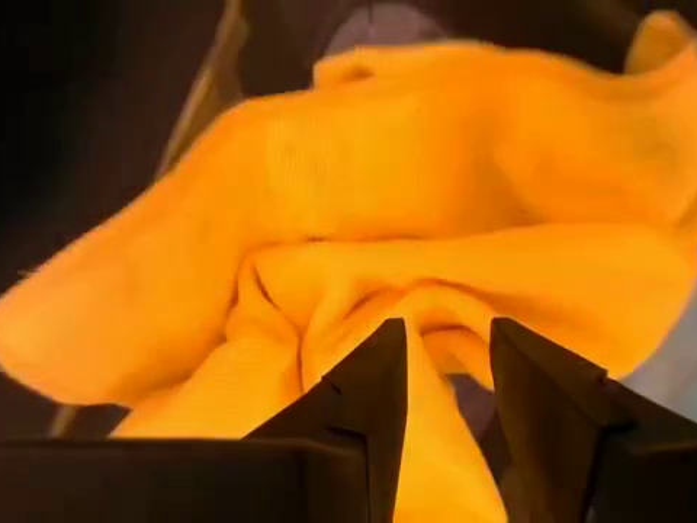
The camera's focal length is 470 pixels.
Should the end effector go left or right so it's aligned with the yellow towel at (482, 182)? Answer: right
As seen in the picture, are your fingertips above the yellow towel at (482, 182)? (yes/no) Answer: no
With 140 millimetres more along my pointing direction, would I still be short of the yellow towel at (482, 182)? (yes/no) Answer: no
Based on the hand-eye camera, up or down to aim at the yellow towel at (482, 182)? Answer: up
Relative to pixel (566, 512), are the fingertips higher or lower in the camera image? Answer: higher
